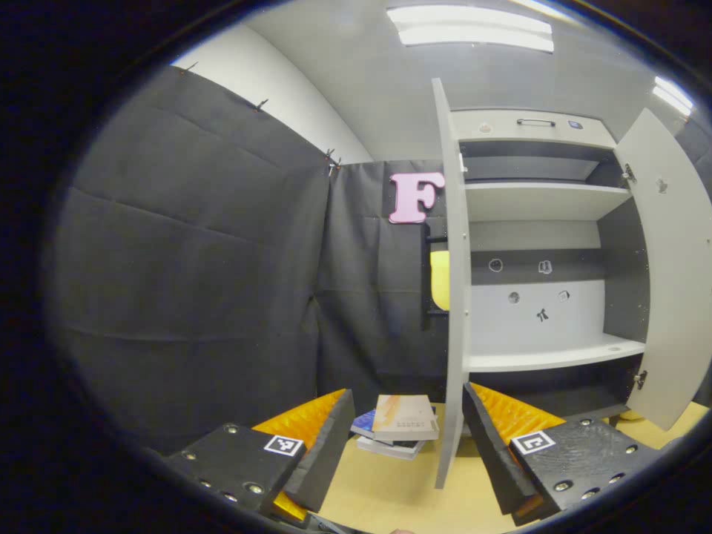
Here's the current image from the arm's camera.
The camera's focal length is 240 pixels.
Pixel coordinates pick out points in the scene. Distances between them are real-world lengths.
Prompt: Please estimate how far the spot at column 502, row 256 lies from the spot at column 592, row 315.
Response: 41.9 centimeters

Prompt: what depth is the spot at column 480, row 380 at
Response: 60.5 centimeters

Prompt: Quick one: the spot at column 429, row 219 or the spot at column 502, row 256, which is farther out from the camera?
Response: the spot at column 429, row 219

